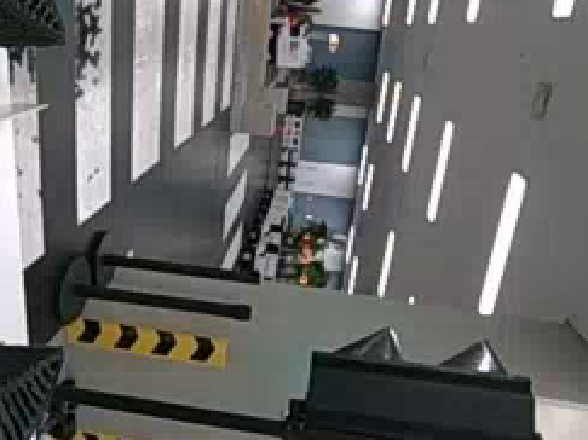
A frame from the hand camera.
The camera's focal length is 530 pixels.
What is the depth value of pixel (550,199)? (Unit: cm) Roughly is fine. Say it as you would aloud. Three hundred sixty centimetres.
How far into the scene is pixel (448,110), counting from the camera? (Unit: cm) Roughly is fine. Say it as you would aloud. Six hundred forty-five centimetres.
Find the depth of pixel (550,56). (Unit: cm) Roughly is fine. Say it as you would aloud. Three hundred eighty-one centimetres.
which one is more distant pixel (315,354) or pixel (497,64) Pixel (497,64).
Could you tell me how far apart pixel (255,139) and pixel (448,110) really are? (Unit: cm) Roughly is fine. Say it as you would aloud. Four hundred two centimetres.
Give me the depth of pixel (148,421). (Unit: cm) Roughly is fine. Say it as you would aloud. Two hundred sixty-six centimetres.
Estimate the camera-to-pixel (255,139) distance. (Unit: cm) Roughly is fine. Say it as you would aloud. Nine hundred fifty-two centimetres.
